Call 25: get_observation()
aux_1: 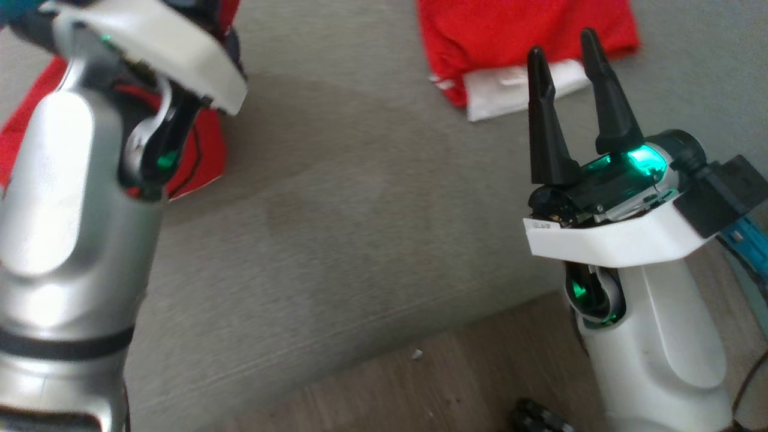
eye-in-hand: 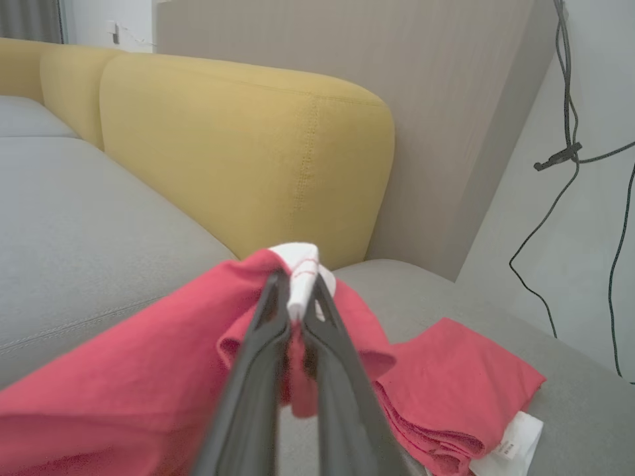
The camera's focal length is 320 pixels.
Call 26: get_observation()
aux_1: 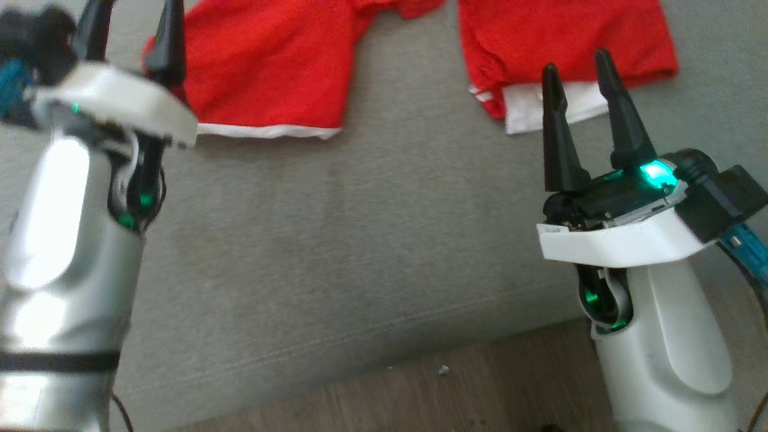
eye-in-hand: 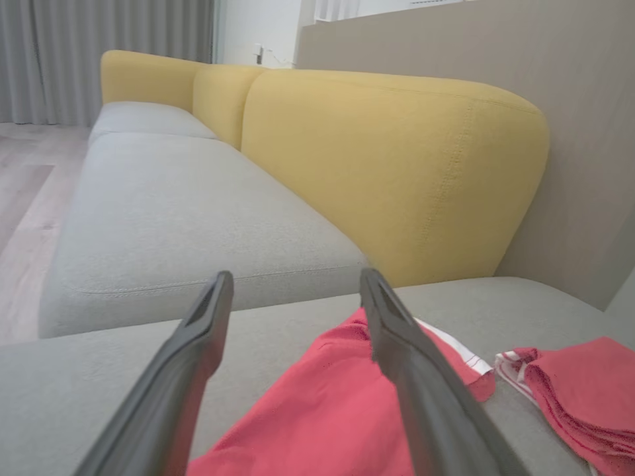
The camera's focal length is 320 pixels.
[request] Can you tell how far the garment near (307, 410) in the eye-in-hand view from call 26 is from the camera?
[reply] Approx. 20.1 centimetres.
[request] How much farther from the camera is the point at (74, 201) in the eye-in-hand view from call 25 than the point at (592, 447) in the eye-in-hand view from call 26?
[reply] 39.7 centimetres.
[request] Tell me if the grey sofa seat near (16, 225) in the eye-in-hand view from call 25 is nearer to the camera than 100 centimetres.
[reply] Yes.
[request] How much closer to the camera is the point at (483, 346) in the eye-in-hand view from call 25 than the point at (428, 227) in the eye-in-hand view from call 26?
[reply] 22.2 centimetres.
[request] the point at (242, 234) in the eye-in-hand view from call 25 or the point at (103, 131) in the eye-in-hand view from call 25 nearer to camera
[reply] The point at (242, 234) in the eye-in-hand view from call 25.
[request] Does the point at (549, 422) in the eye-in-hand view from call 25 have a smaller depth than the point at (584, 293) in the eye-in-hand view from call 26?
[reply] Yes.
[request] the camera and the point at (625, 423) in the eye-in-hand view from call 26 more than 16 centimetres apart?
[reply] Yes.
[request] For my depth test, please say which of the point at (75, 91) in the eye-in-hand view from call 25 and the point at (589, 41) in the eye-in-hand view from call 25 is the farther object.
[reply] The point at (75, 91) in the eye-in-hand view from call 25.
